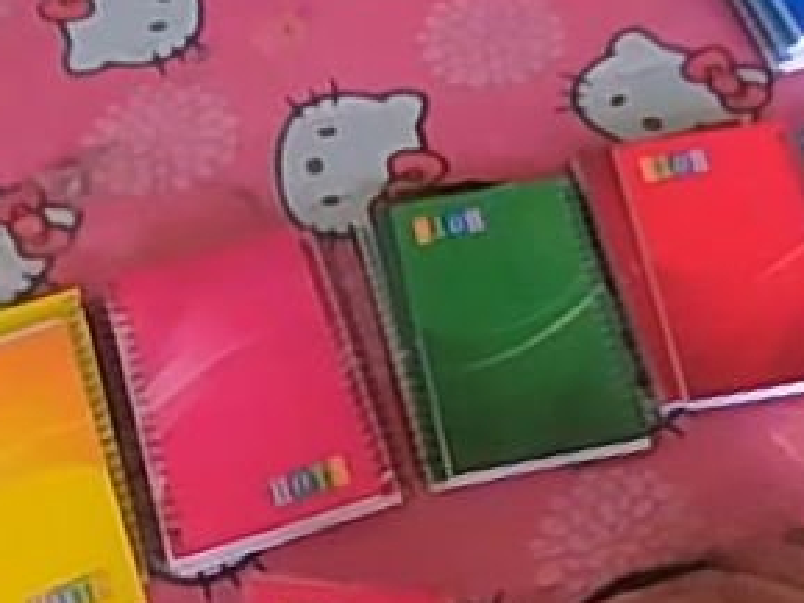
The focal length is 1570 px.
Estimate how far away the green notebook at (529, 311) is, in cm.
65.0
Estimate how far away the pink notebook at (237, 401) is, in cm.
62.4
